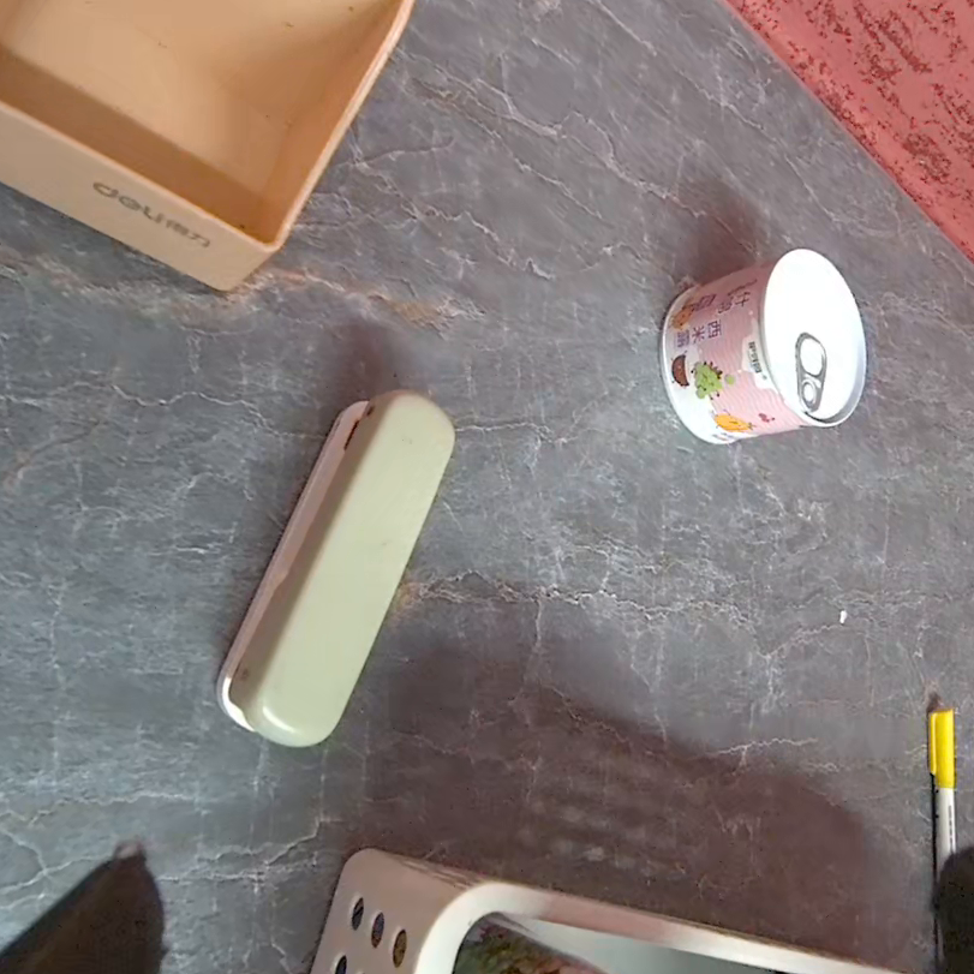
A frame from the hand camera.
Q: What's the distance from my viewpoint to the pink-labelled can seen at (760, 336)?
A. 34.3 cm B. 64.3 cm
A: A
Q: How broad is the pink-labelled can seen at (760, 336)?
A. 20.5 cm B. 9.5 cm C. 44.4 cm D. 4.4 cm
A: B
